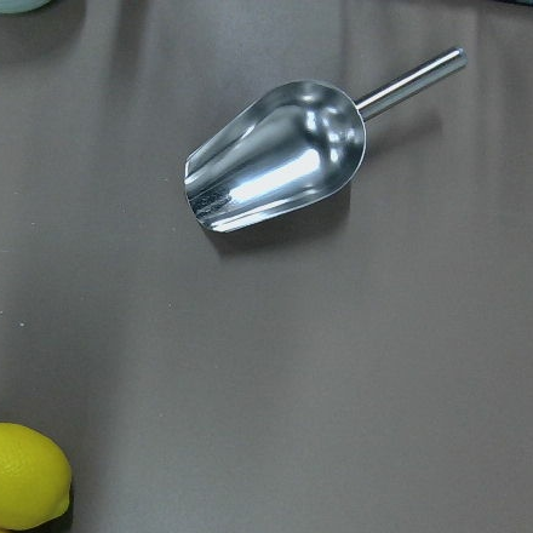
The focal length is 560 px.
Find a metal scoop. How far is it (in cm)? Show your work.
Location: (294, 145)
Edges: (187, 193), (434, 83)
Span in pixels = √((434 - 187)² + (193 - 83)²) = 270 px
Physical span ≈ 21.3 cm
Distance from the camera = focal length · physical span / span in pixels = 560 · 21.3 / 270 = 44.2 cm
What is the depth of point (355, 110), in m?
0.43
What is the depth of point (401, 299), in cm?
45.9
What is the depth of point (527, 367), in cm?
45.4
